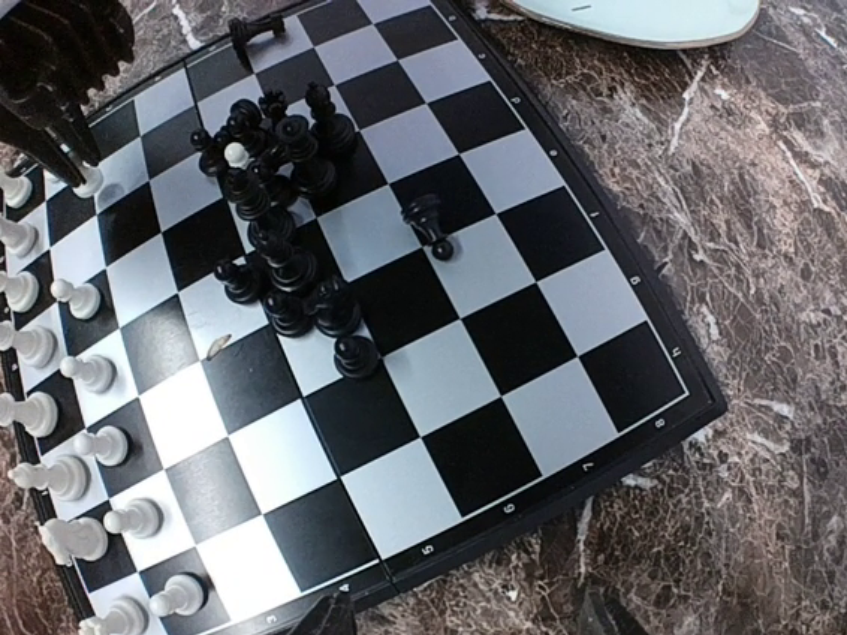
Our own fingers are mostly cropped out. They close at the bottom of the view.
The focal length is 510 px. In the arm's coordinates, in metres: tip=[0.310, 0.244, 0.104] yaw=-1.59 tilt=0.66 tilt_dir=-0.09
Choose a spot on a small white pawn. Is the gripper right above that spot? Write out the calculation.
Small white pawn: at (95, 373)
Spot straight below the gripper: (457, 558)
Offset right in the picture ≈ -0.145 m
Offset up in the picture ≈ 0.062 m
Picture right, in the arm's axes = (cos(yaw), sin(yaw)) = (cos(-1.59), sin(-1.59)) = (-0.019, -1.000)
Picture up, in the arm's axes = (-sin(yaw), cos(yaw)) = (1.000, -0.019)
Move = offset right × picture right + offset up × picture up = -0.145 × (-0.019, -1.000) + 0.062 × (1.000, -0.019) = (0.065, 0.144) m
Goal = tip + move = (0.310, 0.244) + (0.065, 0.144) = (0.375, 0.388) m
Distance to move = √(0.065² + 0.144²) = 0.158 m
Lined up (within 0.02 m)? 0.158 ≥ 0.02, so no
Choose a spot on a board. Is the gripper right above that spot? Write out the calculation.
Board: at (543, 370)
Spot straight below the gripper: (457, 558)
Offset right in the picture ≈ 0.031 m
Offset up in the picture ≈ 0.066 m
Picture right, in the arm's axes = (cos(yaw), sin(yaw)) = (cos(-1.59), sin(-1.59)) = (-0.019, -1.000)
Picture up, in the arm's axes = (-sin(yaw), cos(yaw)) = (1.000, -0.019)
Move = offset right × picture right + offset up × picture up = 0.031 × (-0.019, -1.000) + 0.066 × (1.000, -0.019) = (0.065, -0.032) m
Goal = tip + move = (0.310, 0.244) + (0.065, -0.032) = (0.375, 0.212) m
Distance to move = √(0.065² + (-0.032)²) = 0.072 m
Lined up (within 0.02 m)? 0.072 ≥ 0.02, so no
